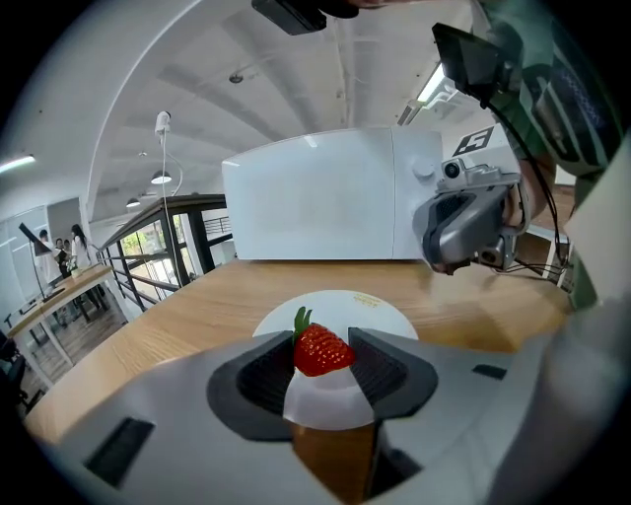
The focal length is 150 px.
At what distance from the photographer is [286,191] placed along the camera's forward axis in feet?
0.882

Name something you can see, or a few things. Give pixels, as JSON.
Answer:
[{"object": "strawberry", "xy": [322, 352]}]

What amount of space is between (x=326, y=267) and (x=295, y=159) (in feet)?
0.711

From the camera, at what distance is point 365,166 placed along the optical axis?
0.225m

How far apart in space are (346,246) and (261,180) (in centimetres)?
21.3

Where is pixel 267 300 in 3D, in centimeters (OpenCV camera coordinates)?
(-7.3, 6.6, 20.8)

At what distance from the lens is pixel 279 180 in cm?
26.5

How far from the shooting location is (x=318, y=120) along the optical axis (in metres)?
3.638

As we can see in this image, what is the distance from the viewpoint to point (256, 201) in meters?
0.288

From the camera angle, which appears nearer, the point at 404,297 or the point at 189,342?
the point at 189,342

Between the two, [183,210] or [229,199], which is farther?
[183,210]

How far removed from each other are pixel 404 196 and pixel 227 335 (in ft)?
1.081

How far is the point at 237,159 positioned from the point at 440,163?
397mm

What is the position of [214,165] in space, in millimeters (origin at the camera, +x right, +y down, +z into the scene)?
(-4352, -3832, 4983)

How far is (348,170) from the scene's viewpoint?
234 mm

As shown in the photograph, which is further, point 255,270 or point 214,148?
point 214,148

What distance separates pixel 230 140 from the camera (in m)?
3.846

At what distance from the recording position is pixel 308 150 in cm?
23.7
